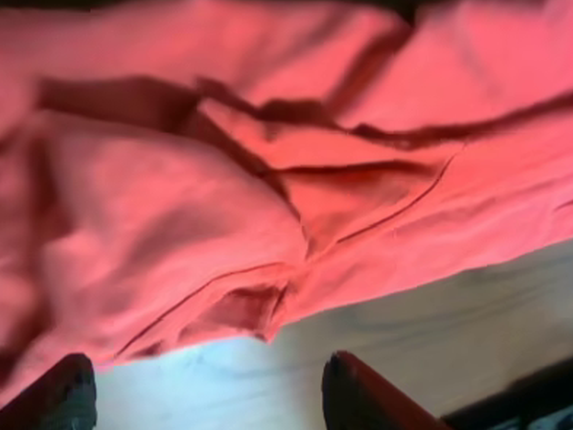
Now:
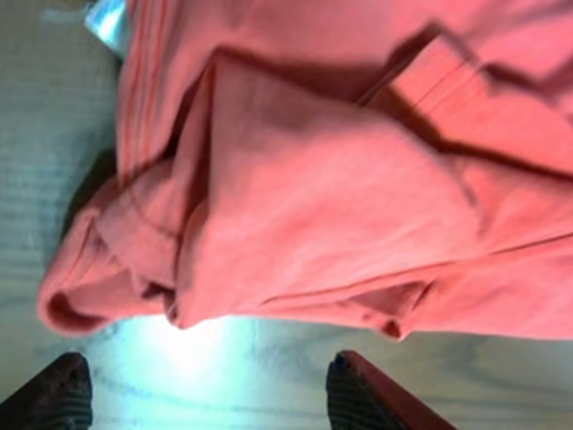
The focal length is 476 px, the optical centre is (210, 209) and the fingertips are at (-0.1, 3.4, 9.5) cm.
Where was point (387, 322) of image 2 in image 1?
[254, 334]
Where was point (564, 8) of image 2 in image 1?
[321, 37]
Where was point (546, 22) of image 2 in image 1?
[307, 55]
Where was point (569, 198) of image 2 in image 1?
[379, 185]
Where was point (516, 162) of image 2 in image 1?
[323, 168]
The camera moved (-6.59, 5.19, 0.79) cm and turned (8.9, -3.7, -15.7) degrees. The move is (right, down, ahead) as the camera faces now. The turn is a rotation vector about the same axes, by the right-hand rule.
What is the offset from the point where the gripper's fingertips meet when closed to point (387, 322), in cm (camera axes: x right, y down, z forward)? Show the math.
Same point in image 1: (254, 334)
Lens distortion: small
Without the rotation = (254, 334) rotated by (-8.9, 3.7, 15.7) degrees = (240, 429)
Disparity in x = 240 - 387 = -147 px
Pixels from centre = 240 - 210 = 30 px
Depth = (focal length × move right - pixels from centre × move ahead) / disparity = (476 × (-6.59) - 30 × 0.79) / (-147) = (-3136.84 - 23.7) / (-147) = -3160.54 / (-147) = 21.5 cm
Right of the camera = (x - centre x) × depth / focal length = (387 - 210) × 21.5 / 476 = 8.0 cm
Down from the camera = (y - centre y) × depth / focal length = (322 - 209) × 21.5 / 476 = 5.1 cm
From the fingertips = (right, down, depth) - fingertips = (8.0, 5.1, 21.5) - (-0.1, 3.4, 9.5) = (8.1, 1.7, 12.0) cm
If I closed now, would that point be between the fingertips? no
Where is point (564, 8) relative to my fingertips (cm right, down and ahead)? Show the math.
Same point in image 1: (321, 37)
Lens distortion: small
Without the rotation = (321, 37) rotated by (-8.9, 3.7, 15.7) degrees = (381, 153)
Disparity in x = 381 - 564 = -183 px
Pixels from centre = 381 - 210 = 171 px
Depth = (focal length × move right - pixels from centre × move ahead) / disparity = (476 × (-6.59) - 171 × 0.79) / (-183) = (-3136.84 - 135.09) / (-183) = -3271.93 / (-183) = 17.9 cm
Right of the camera ≈ 13.6 cm
Down from the camera ≈ -7.7 cm
From the fingertips = (right, down, depth) - fingertips = (13.6, -7.7, 17.9) - (-0.1, 3.4, 9.5) = (13.7, -11.1, 8.4) cm
If I closed now, would that point be between the fingertips? no
